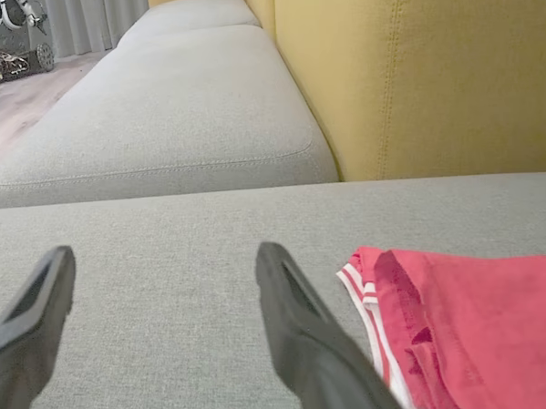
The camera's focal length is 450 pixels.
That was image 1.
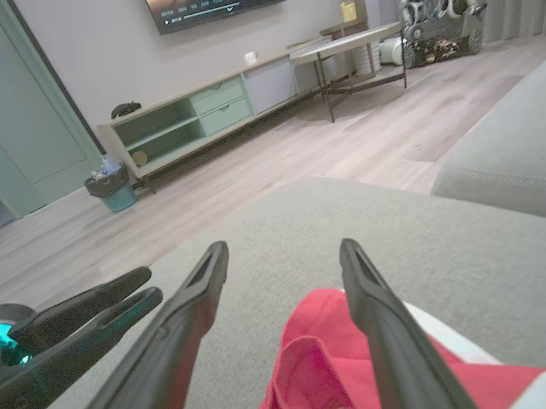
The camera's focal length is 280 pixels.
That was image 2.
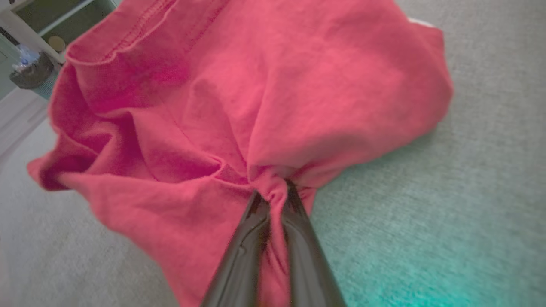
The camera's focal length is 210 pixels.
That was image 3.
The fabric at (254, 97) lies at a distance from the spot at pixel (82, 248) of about 15.9 cm.
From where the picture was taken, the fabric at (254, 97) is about 9.4 cm away.
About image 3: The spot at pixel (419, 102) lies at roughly 8.1 cm from the camera.
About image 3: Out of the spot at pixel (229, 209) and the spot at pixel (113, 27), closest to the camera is the spot at pixel (229, 209).
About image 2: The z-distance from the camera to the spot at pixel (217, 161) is 212.2 cm.
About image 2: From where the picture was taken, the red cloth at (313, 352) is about 12.3 cm away.
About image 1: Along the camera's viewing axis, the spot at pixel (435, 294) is 25.5 cm out.
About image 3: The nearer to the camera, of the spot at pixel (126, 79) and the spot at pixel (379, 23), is the spot at pixel (379, 23).
